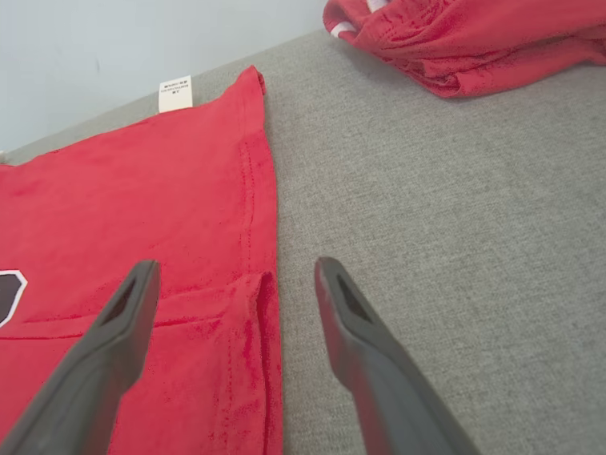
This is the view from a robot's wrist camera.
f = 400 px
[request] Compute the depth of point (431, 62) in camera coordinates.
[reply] ~22.8 cm
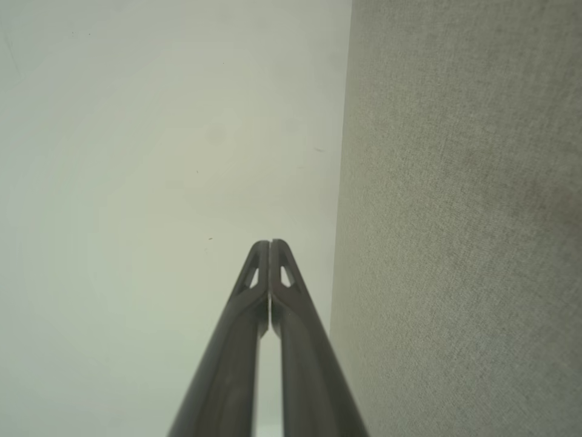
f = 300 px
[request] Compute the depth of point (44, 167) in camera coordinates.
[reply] ~46.0 cm
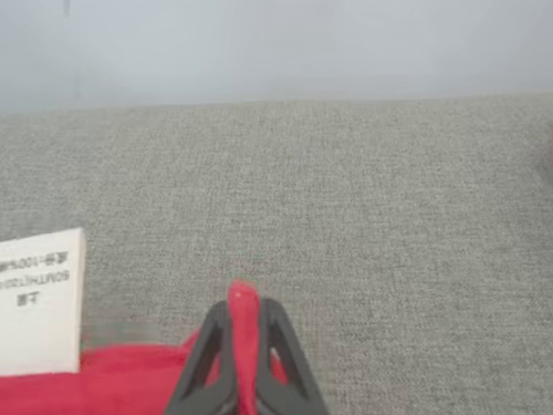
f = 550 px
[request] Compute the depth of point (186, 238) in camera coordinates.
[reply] ~19.7 cm
